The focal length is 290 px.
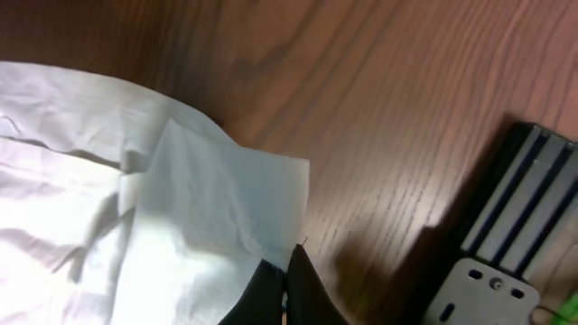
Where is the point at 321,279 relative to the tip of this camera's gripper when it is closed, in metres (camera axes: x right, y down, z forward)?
(0.028, 0.061, 0.142)

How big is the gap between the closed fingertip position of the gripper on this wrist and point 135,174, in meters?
0.142

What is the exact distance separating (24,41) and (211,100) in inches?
5.38

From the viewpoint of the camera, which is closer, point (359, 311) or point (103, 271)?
point (103, 271)

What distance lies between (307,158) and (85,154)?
0.152 meters

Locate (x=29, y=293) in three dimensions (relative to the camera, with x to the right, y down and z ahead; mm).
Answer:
(-179, 93, 203)

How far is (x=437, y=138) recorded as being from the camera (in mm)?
218

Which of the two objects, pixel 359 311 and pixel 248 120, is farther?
pixel 359 311

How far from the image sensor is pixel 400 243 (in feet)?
0.760

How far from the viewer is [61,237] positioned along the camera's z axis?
7.88 inches

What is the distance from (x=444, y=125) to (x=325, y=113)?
0.089m

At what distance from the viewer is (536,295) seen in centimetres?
20.6

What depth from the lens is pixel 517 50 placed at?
20.7 cm

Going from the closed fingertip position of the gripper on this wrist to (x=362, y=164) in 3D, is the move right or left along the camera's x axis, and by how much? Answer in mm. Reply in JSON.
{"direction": "right", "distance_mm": 58}

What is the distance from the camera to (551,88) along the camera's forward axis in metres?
0.211

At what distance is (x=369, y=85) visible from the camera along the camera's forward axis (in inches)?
8.30

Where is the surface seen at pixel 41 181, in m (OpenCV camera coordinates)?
(-0.164, 0.014, 0.194)

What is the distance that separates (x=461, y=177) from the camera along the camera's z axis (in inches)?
8.76

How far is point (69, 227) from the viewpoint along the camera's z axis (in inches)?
7.86

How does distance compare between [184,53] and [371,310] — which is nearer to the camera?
[184,53]

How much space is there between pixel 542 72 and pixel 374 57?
12.2 centimetres

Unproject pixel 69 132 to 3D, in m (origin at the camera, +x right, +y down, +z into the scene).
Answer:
(-0.145, -0.019, 0.193)

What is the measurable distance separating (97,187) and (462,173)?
10.38 inches

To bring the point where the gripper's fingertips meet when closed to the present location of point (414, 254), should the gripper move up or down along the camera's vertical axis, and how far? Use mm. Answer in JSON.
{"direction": "down", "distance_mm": 40}

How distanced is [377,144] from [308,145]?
52 mm
